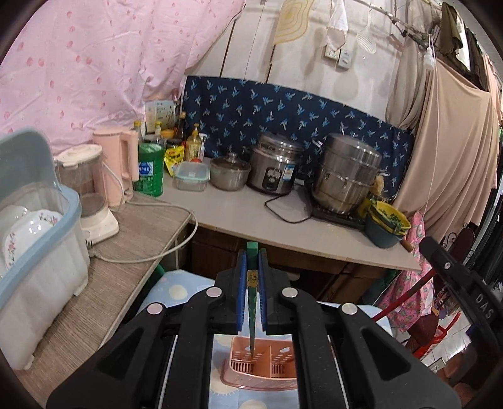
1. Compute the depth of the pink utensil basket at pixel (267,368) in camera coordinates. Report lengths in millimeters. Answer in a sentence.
From the viewpoint of this photo, the pink utensil basket at pixel (267,368) is 219 mm away.
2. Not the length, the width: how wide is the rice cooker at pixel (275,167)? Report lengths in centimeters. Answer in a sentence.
The breadth of the rice cooker at pixel (275,167) is about 21.5 cm.
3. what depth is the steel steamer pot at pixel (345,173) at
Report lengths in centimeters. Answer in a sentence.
The depth of the steel steamer pot at pixel (345,173) is 71.1 cm.
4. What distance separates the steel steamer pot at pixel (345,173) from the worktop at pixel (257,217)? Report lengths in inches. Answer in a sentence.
As the crow flies, the steel steamer pot at pixel (345,173) to the worktop at pixel (257,217) is 15.8 in.
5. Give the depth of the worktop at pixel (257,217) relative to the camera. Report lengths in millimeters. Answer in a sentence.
The camera sees the worktop at pixel (257,217) at a depth of 722 mm.
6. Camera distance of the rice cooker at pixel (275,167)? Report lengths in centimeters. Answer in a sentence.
Looking through the camera, the rice cooker at pixel (275,167) is about 82.8 cm away.
